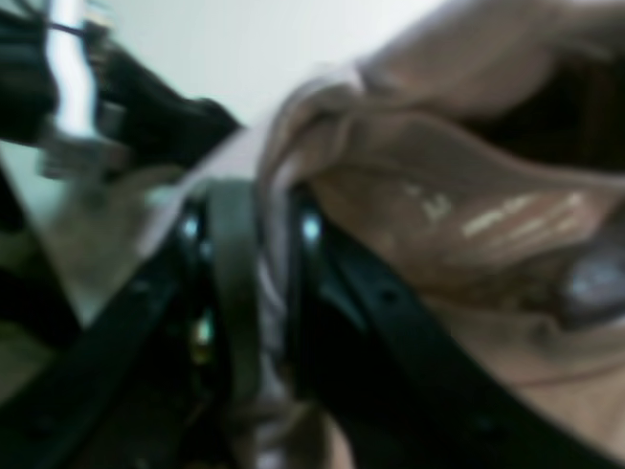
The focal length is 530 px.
true distance the spot at (128, 298) to the spot at (487, 392) (mm): 54
Euclidean the spot at (87, 253)–the spot at (198, 91) (mm): 120
true distance the spot at (479, 391) to the spot at (100, 412) (mm): 45
